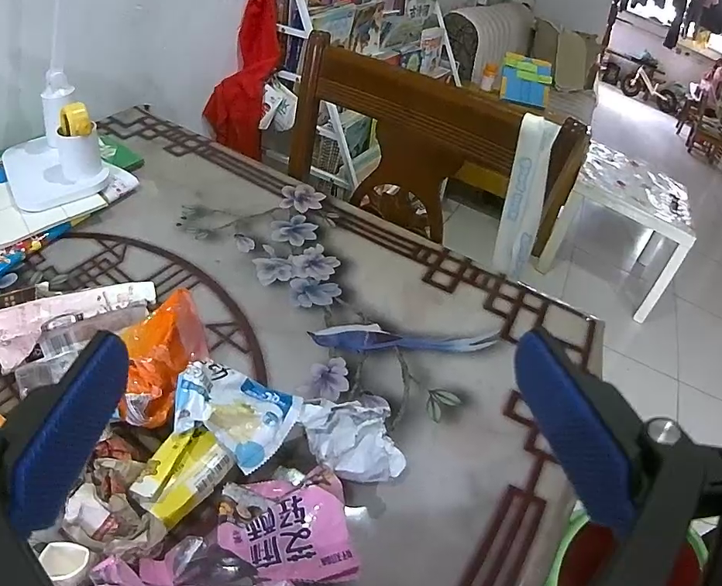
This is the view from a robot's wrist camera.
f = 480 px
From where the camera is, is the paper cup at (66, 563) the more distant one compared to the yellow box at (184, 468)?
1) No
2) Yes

1

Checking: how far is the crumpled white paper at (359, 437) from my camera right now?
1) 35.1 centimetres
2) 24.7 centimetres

1

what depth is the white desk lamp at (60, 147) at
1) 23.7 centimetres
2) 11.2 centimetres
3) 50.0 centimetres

3

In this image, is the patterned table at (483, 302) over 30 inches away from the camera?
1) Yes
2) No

2

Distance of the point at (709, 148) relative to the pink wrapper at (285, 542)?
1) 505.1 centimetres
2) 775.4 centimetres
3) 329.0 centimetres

1

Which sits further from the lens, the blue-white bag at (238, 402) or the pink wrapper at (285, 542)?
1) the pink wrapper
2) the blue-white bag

2

